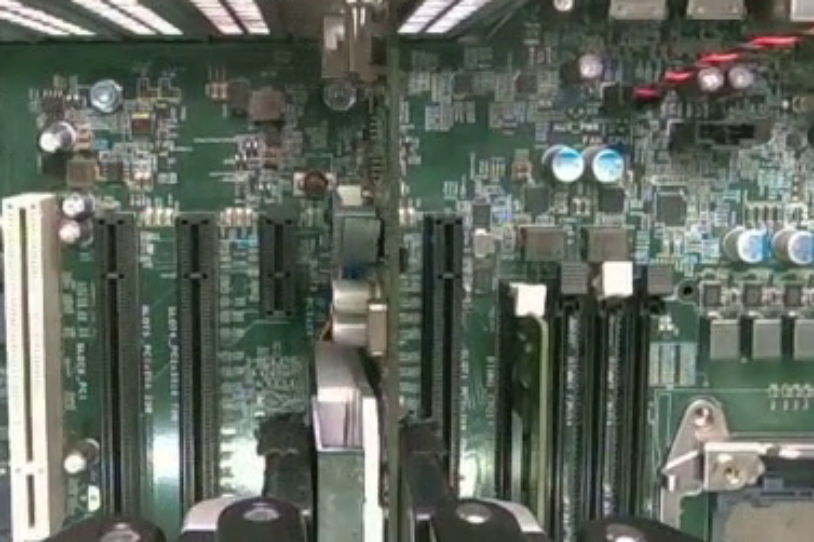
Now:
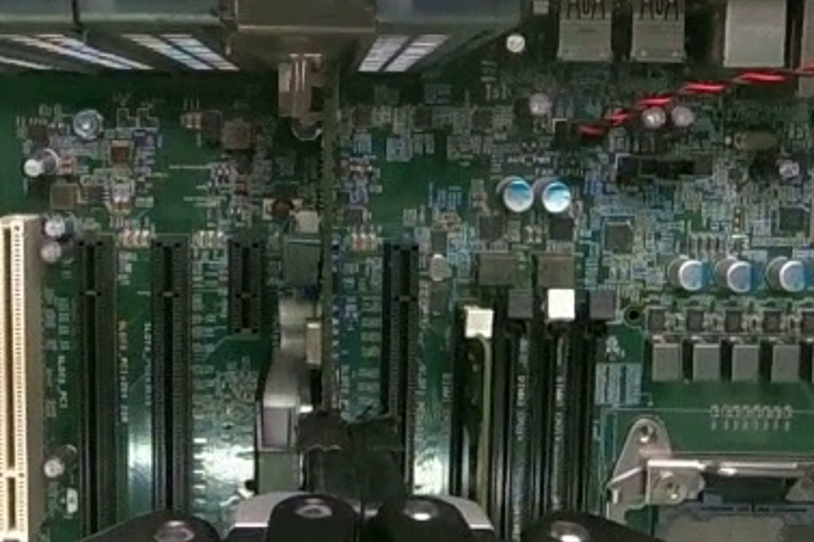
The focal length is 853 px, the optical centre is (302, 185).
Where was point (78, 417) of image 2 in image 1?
[100, 409]
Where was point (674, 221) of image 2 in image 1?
[729, 190]
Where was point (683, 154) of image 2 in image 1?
[739, 118]
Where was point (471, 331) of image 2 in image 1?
[522, 309]
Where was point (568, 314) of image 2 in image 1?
[626, 288]
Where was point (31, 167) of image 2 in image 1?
[47, 141]
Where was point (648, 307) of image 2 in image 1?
[703, 282]
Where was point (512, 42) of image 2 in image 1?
out of view
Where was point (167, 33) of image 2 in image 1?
out of view
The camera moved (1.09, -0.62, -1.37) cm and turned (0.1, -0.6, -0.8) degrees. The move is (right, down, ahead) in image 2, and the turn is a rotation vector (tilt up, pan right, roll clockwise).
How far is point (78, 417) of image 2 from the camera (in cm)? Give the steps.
In image 1: (100, 409)
Lens distortion: small
Without the rotation = (100, 409) rotated by (-0.1, 0.6, 0.8) degrees = (106, 407)
Disparity in x = 106 - 78 = 28 px
Pixels from centre = 106 - 302 = -196 px
Depth = (focal length * move right - pixels from centre * move ahead) / disparity = (853 * 1.09 - (-196) * (-1.37)) / 28 = (929.77 - 268.52) / 28 = 661.25 / 28 = 23.6 cm
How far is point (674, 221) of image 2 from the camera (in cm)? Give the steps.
In image 1: (729, 190)
Lens distortion: small
Without the rotation = (729, 190) rotated by (-0.1, 0.6, 0.8) degrees = (740, 198)
Disparity in x = 740 - 674 = 66 px
Pixels from centre = 740 - 302 = 438 px
Depth = (focal length * move right - pixels from centre * move ahead) / disparity = (853 * 1.09 - 438 * (-1.37)) / 66 = (929.77 - (-600.06)) / 66 = 1529.83 / 66 = 23.2 cm
